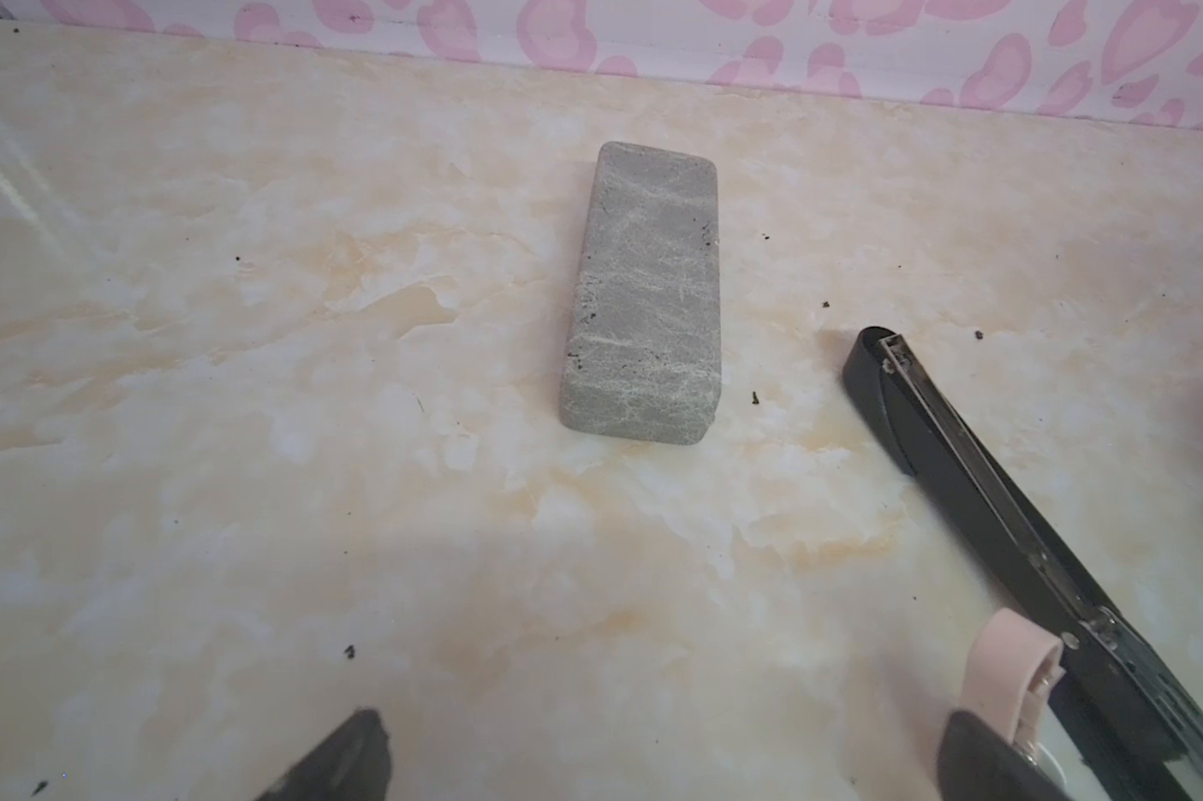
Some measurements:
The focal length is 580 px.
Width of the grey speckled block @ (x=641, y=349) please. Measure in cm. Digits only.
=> 6.4
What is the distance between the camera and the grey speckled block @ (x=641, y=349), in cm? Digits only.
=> 23.7
